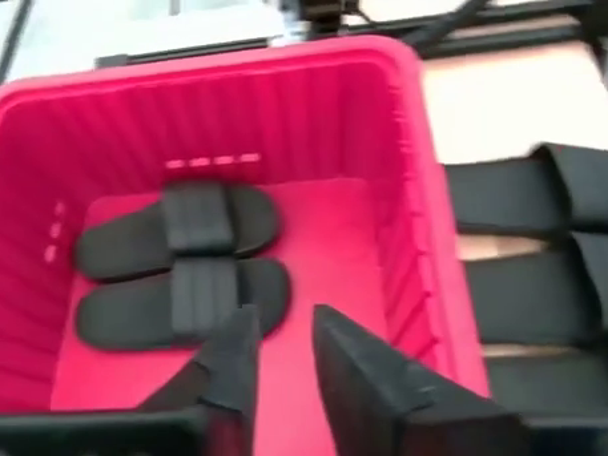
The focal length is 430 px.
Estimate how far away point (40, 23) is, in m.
2.245
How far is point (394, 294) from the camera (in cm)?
43.6
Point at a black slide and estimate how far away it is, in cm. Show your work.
Location: (213, 218)
Edges: (76, 245), (276, 207)
Apparent size = sqrt((276 - 76)**2 + (245 - 207)**2) = 204 px
Actual size ~ 26.4 cm
Depth = focal length * actual size / apparent size = 430 * 26.4 / 204 = 55.6 cm
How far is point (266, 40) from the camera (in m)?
0.689
